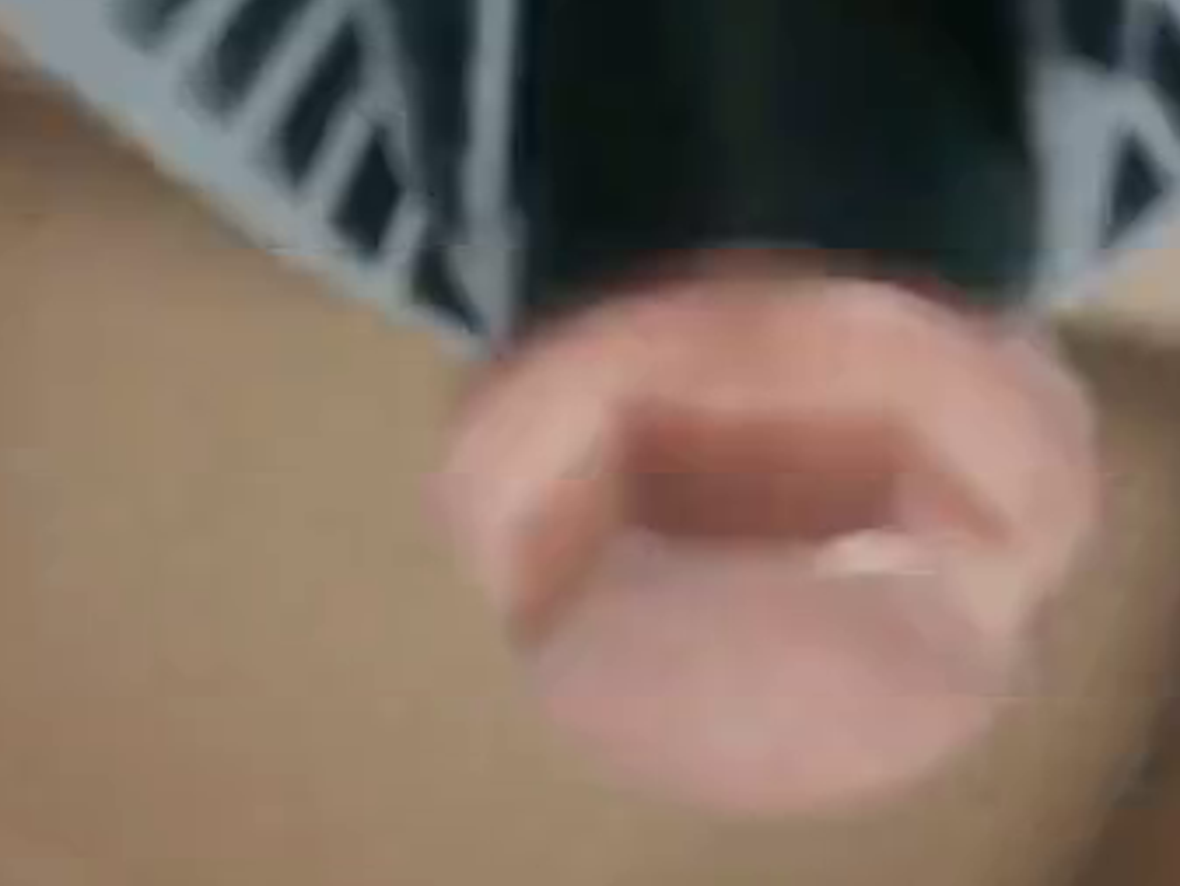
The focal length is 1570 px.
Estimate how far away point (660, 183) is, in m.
0.108
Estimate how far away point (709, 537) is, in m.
0.103
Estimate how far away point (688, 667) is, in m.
0.109
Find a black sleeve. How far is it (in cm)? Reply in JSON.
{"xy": [782, 61], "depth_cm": 10.9}
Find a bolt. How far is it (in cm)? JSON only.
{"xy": [761, 534], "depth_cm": 10.2}
